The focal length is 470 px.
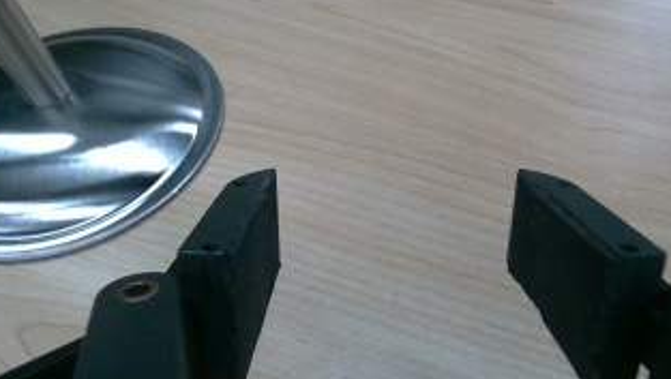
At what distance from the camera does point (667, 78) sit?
0.242 metres

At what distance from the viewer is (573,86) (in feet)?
0.786

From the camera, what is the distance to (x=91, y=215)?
0.195m

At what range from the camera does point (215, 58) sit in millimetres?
256

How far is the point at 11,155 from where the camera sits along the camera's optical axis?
8.20 inches

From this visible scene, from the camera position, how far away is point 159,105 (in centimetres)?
22.6

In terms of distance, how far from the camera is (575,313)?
79 millimetres

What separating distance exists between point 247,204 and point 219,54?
19.1 centimetres

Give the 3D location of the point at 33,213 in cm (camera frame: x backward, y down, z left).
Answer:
(-19.6, 1.0, 12.4)

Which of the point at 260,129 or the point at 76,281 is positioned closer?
the point at 76,281

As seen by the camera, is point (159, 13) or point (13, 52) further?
point (159, 13)

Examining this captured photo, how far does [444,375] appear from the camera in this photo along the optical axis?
16.0 cm

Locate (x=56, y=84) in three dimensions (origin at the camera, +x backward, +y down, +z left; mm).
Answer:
(-210, -47, 124)

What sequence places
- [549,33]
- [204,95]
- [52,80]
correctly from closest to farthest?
[52,80]
[204,95]
[549,33]

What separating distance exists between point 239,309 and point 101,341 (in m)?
0.021

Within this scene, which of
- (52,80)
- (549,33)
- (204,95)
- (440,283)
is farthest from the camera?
(549,33)

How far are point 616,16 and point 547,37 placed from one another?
0.054 metres

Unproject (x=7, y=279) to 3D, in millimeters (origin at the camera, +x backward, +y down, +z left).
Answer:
(-183, 34, 125)

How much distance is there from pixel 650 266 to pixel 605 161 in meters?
0.165

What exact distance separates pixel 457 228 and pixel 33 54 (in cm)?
19.0

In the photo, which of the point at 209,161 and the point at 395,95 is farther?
the point at 395,95

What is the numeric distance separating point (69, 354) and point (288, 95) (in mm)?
186

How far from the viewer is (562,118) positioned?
0.227 meters
